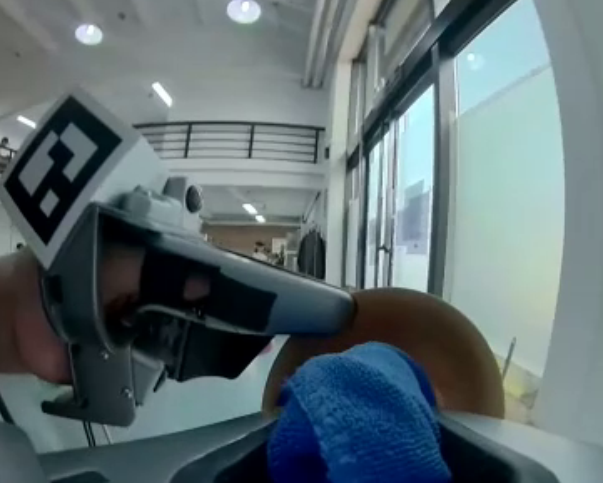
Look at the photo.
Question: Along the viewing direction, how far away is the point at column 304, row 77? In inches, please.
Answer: 193.0 in.

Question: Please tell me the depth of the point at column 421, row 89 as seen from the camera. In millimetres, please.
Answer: 1653 mm or so.

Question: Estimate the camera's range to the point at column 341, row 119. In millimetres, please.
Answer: About 3970 mm.

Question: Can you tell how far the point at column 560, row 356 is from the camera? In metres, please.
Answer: About 0.294 m.

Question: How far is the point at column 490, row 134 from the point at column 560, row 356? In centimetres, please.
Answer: It's about 108.8 cm.

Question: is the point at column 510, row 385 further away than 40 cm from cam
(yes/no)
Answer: yes

